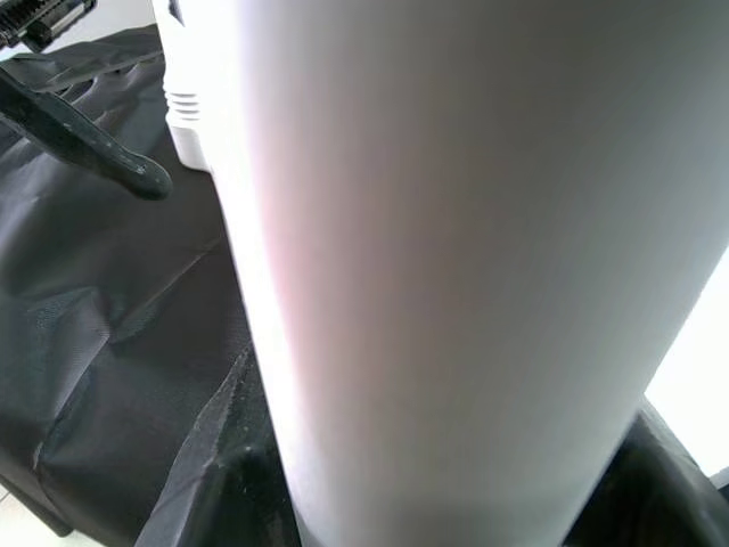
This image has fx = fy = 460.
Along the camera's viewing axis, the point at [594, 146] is 4 cm out.
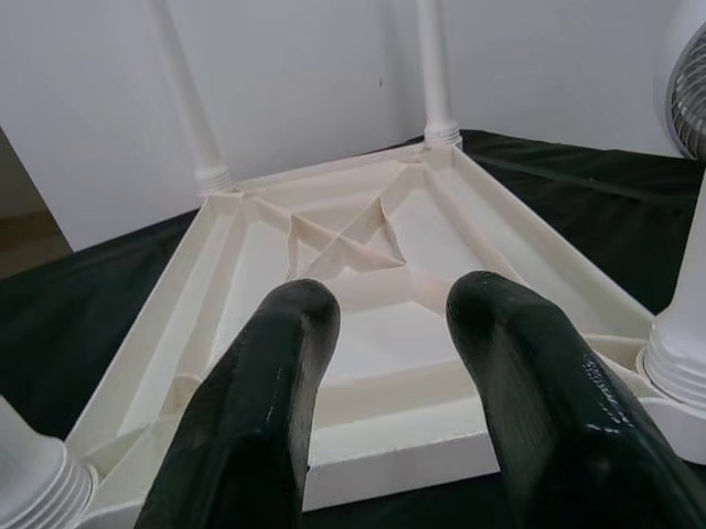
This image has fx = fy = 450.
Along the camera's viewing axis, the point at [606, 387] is 6 cm out.
